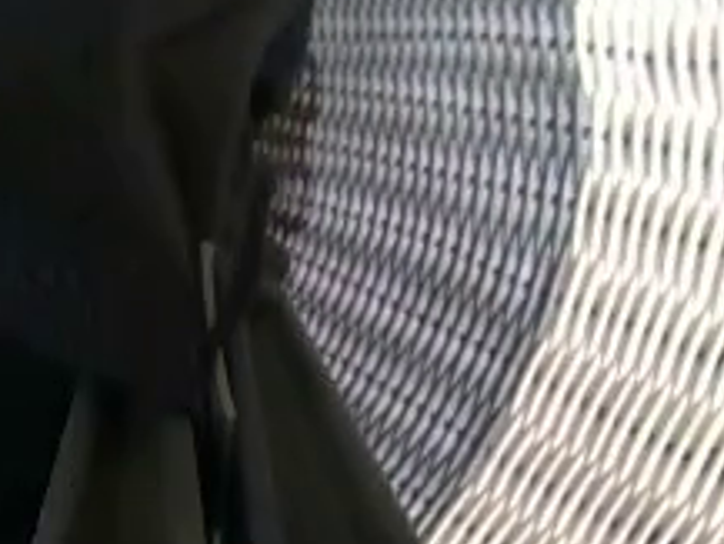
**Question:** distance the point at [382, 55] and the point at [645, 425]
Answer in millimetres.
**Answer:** 201mm

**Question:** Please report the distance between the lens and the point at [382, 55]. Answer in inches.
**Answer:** 20.7in

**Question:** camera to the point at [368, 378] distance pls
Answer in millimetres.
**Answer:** 556mm

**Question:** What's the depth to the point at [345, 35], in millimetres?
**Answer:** 539mm

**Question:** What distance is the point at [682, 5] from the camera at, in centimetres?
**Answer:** 40.7cm

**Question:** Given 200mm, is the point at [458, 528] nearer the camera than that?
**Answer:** no

